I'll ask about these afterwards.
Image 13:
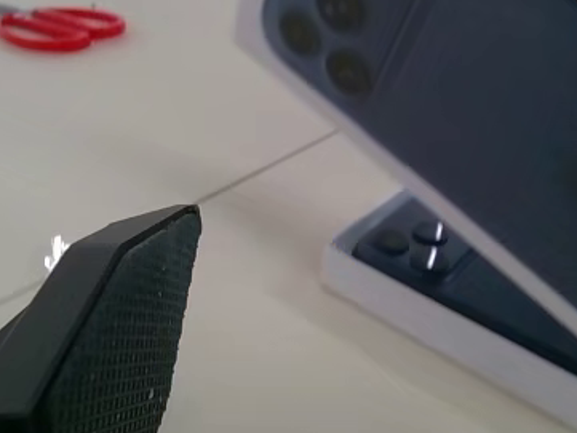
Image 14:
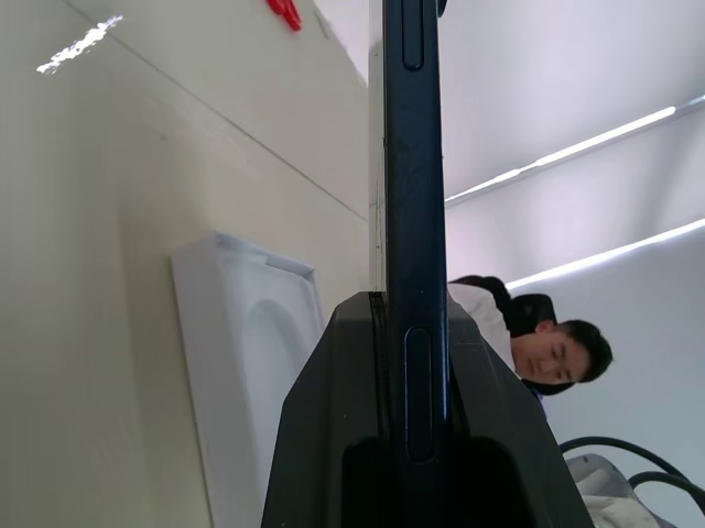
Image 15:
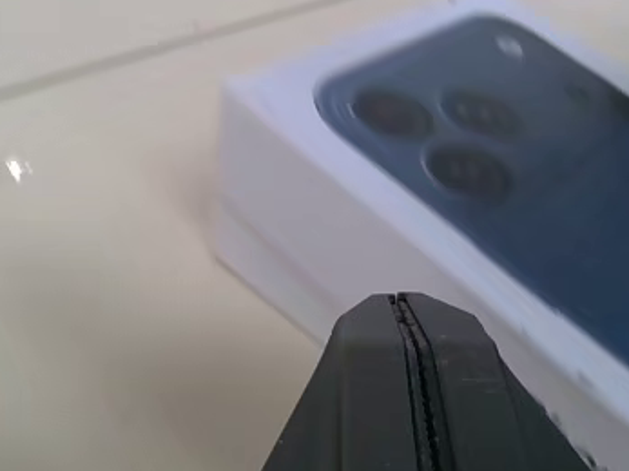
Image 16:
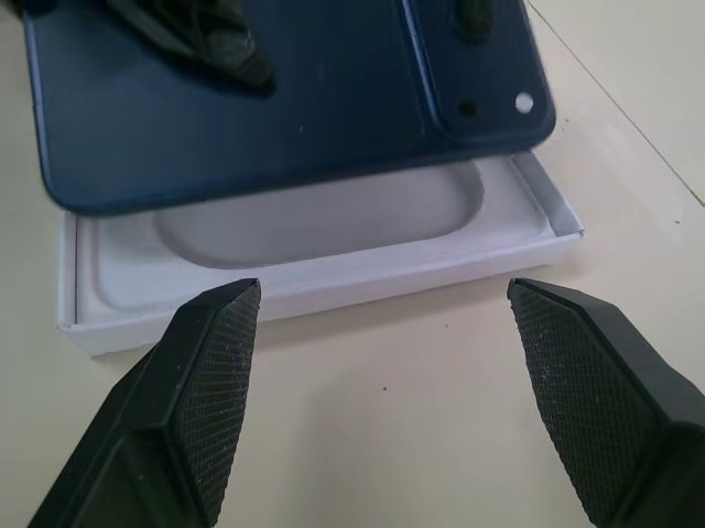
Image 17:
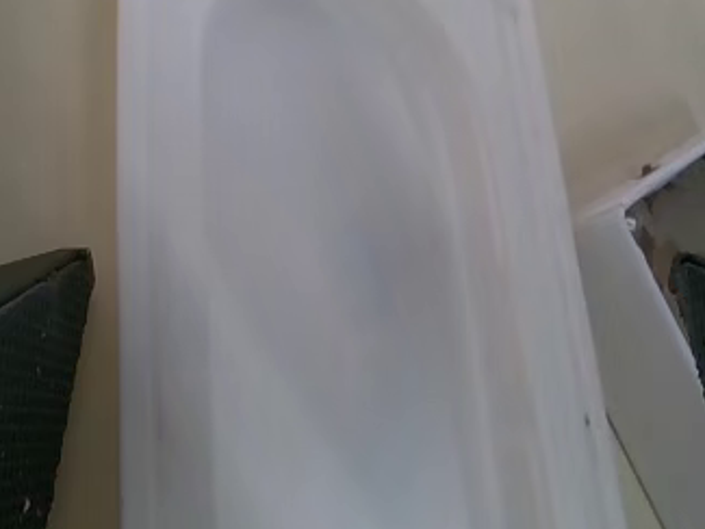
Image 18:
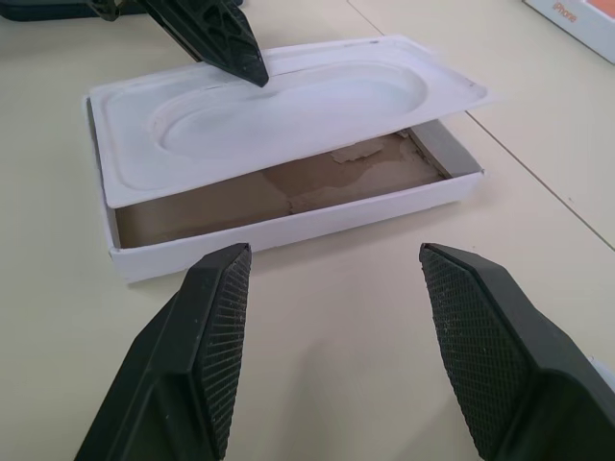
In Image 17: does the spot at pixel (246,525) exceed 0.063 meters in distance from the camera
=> Yep.
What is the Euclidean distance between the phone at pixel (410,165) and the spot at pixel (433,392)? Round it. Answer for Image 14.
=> About 0.03 meters.
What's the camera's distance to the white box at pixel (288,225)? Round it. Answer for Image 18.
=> About 0.16 meters.
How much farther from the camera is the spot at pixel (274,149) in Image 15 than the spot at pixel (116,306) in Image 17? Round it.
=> 0.04 meters.
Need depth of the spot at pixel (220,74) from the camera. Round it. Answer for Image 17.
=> About 0.12 meters.
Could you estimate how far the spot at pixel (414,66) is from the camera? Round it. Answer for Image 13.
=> About 0.18 meters.
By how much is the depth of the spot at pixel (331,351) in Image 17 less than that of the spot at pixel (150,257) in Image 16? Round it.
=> 0.04 meters.
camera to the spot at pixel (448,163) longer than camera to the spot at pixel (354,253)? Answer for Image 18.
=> Yep.
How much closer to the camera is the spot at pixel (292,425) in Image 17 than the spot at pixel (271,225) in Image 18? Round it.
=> 0.04 meters.
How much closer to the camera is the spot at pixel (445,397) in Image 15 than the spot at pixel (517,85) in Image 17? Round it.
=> 0.10 meters.
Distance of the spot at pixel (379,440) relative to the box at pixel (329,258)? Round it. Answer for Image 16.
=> About 0.07 meters.
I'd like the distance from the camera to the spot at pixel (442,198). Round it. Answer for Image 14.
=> About 0.07 meters.
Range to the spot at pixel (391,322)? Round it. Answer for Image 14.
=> About 0.06 meters.
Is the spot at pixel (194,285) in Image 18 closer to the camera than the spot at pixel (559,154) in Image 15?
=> Yep.
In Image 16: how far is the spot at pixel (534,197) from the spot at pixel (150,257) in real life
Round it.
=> About 0.17 meters.
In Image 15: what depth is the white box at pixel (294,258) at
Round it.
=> About 0.15 meters.
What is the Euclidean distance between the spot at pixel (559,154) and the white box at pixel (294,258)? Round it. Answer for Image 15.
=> About 0.06 meters.
